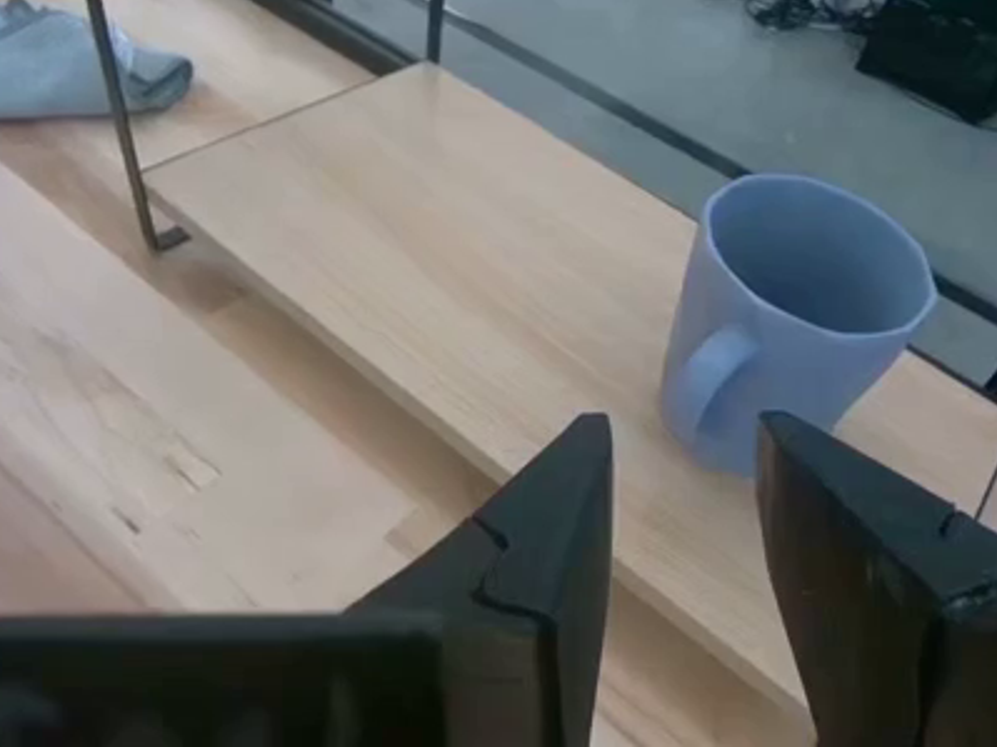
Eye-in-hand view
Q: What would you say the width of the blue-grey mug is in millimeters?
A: 80 millimeters
